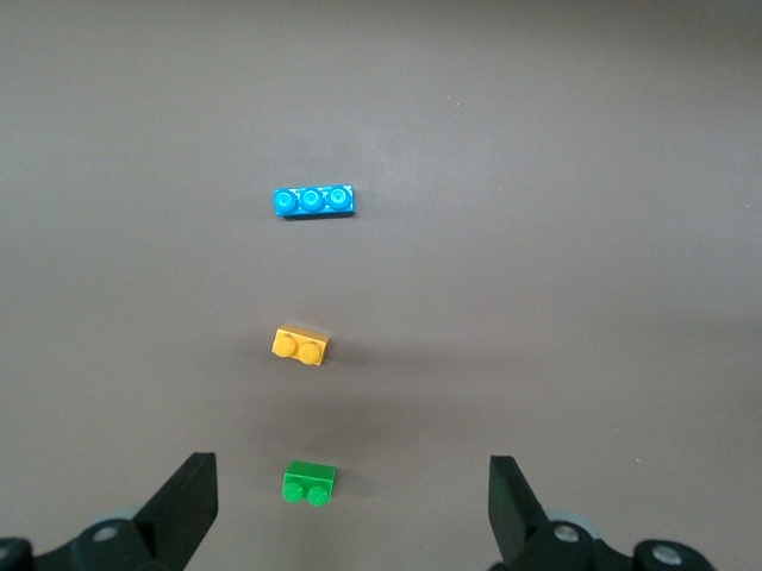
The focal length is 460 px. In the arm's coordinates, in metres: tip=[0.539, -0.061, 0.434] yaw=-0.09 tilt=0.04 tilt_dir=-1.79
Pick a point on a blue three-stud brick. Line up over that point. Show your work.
Blue three-stud brick: at (314, 201)
Going straight down, the gripper lands at: (378, 295)
Offset right in the picture ≈ -0.071 m
Offset up in the picture ≈ 0.119 m
Picture right, in the arm's axes = (cos(yaw), sin(yaw)) = (cos(-0.09), sin(-0.09)) = (0.996, -0.090)
Picture up, in the arm's axes = (-sin(yaw), cos(yaw)) = (0.090, 0.996)
Move = offset right × picture right + offset up × picture up = -0.071 × (0.996, -0.090) + 0.119 × (0.090, 0.996) = (-0.060, 0.125) m
Target = tip + move = (0.539, -0.061) + (-0.060, 0.125) = (0.479, 0.064) m
Length of the move = √((-0.060)² + 0.125²) = 0.139 m
Lined up to begin with (within 0.02 m)? 0.139 ≥ 0.02, so no
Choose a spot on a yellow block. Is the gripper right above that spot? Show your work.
Yellow block: at (301, 344)
Going straight down, the gripper lands at: (378, 295)
Offset right in the picture ≈ -0.095 m
Offset up in the picture ≈ -0.052 m
Picture right, in the arm's axes = (cos(yaw), sin(yaw)) = (cos(-0.09), sin(-0.09)) = (0.996, -0.090)
Picture up, in the arm's axes = (-sin(yaw), cos(yaw)) = (0.090, 0.996)
Move = offset right × picture right + offset up × picture up = -0.095 × (0.996, -0.090) + (-0.052) × (0.090, 0.996) = (-0.099, -0.043) m
Target = tip + move = (0.539, -0.061) + (-0.099, -0.043) = (0.440, -0.104) m
Length of the move = √((-0.099)² + (-0.043)²) = 0.108 m
Lined up (within 0.02 m)? 0.108 ≥ 0.02, so no
